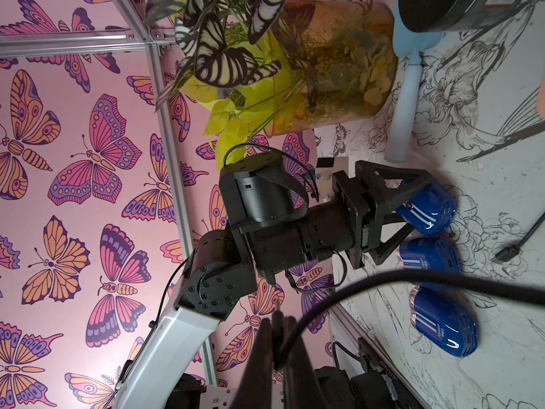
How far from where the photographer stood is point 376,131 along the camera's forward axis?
1.156ft

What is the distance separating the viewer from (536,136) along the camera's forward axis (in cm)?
16.7

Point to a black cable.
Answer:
(452, 279)

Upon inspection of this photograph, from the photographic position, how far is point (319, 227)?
0.803ft

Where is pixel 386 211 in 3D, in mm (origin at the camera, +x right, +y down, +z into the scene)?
(110, 6, 220)

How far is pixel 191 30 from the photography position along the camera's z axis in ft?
0.60

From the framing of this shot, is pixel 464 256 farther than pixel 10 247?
No

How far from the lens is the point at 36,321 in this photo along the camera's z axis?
25.32 inches

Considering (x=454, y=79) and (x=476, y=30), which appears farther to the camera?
(x=454, y=79)

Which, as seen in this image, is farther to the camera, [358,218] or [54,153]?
[54,153]

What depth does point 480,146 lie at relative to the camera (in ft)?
0.68

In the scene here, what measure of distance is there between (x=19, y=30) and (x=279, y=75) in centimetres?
70.3

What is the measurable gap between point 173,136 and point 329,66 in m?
0.50

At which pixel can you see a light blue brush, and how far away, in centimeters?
(406, 106), 26.2 centimeters

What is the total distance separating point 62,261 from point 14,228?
13.8 centimetres

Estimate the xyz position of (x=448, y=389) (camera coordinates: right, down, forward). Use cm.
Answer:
(22.9, 22.4, 29.8)

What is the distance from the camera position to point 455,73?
21.8 cm

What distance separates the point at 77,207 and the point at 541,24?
0.87 m

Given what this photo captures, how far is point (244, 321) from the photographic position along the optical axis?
718 millimetres
